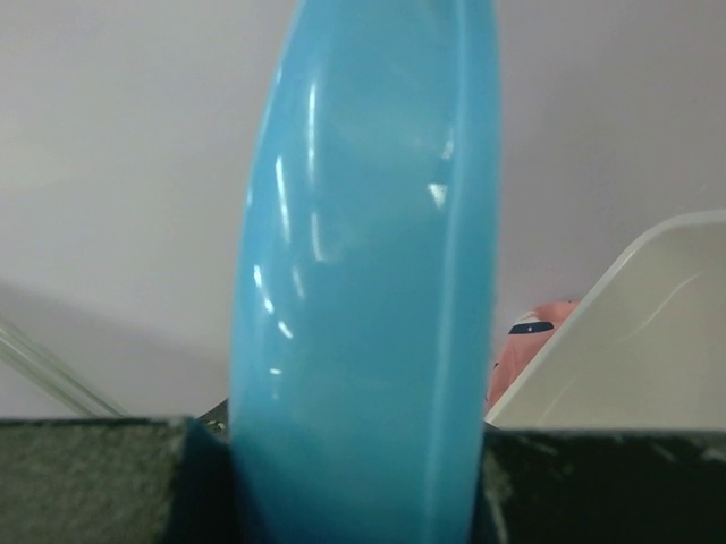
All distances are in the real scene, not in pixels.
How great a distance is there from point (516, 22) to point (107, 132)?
0.493 meters

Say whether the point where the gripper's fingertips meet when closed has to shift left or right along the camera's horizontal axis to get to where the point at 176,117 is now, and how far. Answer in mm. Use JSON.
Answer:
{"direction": "left", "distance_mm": 219}

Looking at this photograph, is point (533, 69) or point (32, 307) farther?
point (32, 307)

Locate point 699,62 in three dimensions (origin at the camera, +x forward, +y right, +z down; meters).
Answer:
(0.517, 0.348, -0.217)

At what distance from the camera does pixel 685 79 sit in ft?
1.713

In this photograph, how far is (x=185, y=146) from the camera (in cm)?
59.0

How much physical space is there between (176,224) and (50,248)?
0.186m

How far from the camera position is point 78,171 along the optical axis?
608 millimetres

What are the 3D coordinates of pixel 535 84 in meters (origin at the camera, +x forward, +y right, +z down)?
(0.536, 0.187, -0.203)

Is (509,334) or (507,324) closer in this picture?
(509,334)

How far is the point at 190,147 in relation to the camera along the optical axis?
0.590m

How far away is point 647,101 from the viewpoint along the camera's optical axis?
1.744 ft

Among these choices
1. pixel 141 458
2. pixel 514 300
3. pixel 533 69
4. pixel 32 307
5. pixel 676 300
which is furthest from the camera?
pixel 32 307

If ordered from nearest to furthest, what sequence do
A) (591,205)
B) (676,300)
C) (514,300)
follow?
(676,300) → (591,205) → (514,300)

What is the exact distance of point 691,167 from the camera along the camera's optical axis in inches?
21.47

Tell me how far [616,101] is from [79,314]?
72.5cm

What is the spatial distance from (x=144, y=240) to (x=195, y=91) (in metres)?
0.204

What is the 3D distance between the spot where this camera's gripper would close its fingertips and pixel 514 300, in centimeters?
50.1

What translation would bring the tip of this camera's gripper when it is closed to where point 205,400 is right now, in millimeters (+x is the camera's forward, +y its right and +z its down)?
(543, -219, 165)

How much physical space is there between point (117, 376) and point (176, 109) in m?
0.388

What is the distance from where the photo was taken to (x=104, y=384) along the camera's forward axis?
69.7cm

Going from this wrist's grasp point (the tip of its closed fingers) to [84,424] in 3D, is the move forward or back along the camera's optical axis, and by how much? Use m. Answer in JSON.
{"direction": "back", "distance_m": 0.116}

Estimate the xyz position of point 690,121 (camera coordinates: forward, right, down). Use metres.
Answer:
(0.533, 0.349, -0.160)

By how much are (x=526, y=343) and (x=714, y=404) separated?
0.188 meters

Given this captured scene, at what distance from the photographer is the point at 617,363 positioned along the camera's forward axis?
0.412 metres

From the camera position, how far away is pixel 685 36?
0.511 metres

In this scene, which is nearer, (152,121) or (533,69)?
(533,69)
